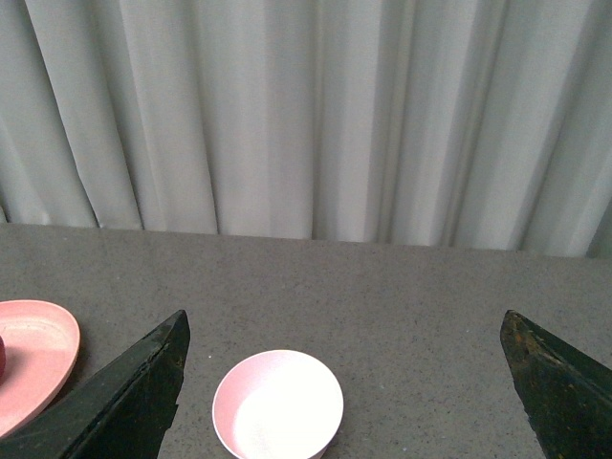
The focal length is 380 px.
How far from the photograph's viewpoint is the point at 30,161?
64.1 cm

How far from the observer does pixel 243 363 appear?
399 mm

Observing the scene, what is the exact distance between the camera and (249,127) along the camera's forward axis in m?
0.596

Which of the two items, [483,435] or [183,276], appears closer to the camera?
[483,435]

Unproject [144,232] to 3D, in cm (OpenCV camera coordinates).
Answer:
(-30.2, -0.2, 71.1)

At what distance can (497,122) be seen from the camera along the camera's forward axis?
60.5 centimetres

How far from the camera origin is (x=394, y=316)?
0.523m

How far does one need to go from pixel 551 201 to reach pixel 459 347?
36.3 centimetres

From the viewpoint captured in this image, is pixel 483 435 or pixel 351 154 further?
pixel 351 154

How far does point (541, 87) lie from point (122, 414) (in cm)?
65.5

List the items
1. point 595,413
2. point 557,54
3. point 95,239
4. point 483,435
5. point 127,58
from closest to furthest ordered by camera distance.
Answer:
point 595,413, point 483,435, point 557,54, point 127,58, point 95,239

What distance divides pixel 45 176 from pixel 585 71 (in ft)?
2.882

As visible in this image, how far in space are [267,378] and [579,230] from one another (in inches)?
22.80

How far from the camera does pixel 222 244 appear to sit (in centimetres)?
67.6

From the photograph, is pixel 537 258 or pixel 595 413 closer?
pixel 595 413

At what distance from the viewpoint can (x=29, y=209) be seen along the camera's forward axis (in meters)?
0.716

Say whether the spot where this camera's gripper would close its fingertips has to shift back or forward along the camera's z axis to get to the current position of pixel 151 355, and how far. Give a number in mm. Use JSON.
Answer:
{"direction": "back", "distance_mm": 21}

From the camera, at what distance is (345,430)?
15.08 inches

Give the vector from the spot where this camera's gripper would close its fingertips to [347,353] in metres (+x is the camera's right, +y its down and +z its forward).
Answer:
(0.043, 0.124, 0.367)

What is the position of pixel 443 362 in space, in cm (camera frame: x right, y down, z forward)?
(16.4, 15.4, 45.4)

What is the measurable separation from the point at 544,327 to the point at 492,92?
1.178ft

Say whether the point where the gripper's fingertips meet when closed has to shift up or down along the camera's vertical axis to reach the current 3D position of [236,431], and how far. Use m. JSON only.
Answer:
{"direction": "down", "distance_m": 0.173}

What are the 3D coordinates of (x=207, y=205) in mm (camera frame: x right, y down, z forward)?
(-177, -52, 677)

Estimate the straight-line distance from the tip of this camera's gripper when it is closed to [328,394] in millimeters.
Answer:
315

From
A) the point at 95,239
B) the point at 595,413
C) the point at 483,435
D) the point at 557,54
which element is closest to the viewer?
the point at 595,413

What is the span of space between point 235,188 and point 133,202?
0.199 m

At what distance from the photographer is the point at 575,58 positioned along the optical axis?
1.706 ft
